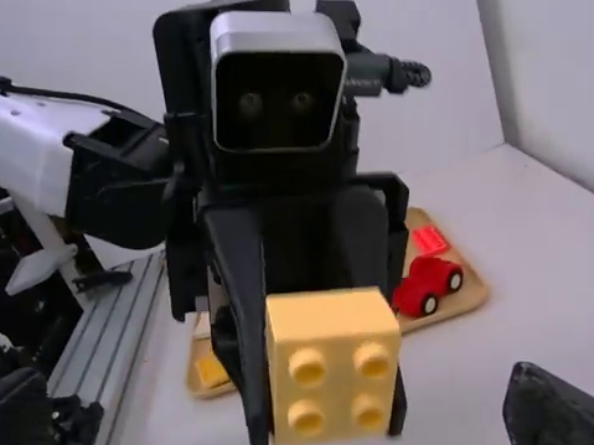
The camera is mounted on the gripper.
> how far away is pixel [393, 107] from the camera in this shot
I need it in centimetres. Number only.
85
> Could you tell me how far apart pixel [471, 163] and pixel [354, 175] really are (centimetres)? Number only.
73
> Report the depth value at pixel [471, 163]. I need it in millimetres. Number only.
875
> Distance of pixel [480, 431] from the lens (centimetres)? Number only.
43
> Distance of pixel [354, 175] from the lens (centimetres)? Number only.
21
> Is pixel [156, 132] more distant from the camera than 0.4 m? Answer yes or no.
No
